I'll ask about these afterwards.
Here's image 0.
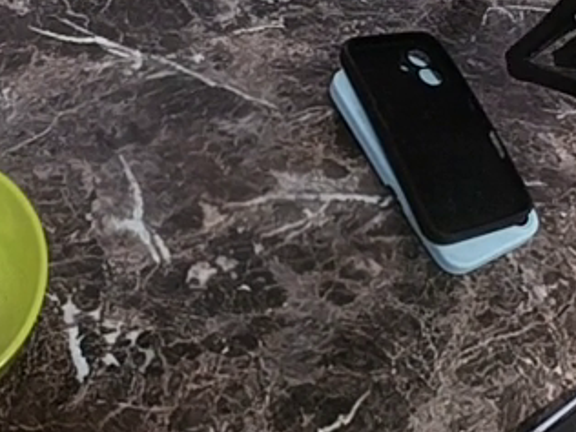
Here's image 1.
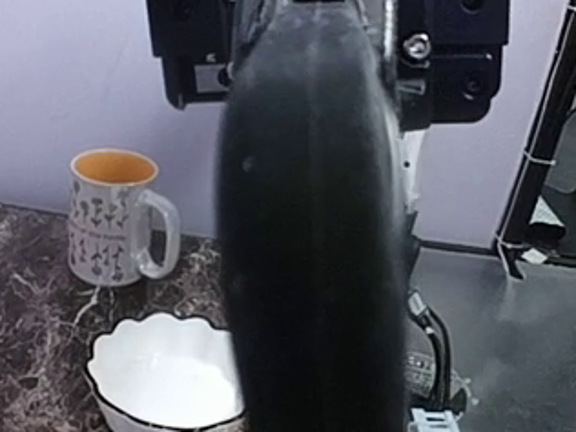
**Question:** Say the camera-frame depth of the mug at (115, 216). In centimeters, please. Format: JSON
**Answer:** {"answer_cm": 57.9}

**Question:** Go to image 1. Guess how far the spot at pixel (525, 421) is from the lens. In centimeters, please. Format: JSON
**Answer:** {"answer_cm": 53.7}

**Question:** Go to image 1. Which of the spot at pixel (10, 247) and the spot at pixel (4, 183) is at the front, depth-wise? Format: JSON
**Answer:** {"answer": "spot at pixel (10, 247)"}

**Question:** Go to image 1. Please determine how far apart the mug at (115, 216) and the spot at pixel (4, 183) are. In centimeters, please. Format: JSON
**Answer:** {"answer_cm": 31.6}

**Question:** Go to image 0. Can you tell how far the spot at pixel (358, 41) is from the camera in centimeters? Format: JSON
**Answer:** {"answer_cm": 39.3}

